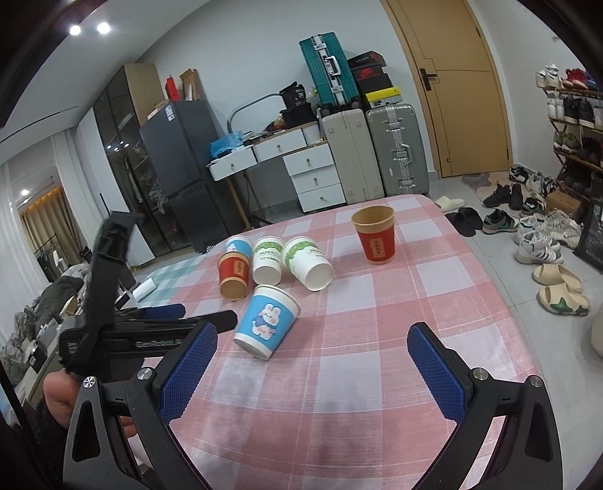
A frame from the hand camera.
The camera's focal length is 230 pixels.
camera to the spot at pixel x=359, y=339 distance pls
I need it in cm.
28.1 cm
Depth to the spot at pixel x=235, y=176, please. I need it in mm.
2445 mm
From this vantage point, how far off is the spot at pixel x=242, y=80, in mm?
1881 mm
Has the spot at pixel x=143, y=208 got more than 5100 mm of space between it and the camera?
no
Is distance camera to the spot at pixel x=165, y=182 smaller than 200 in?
yes
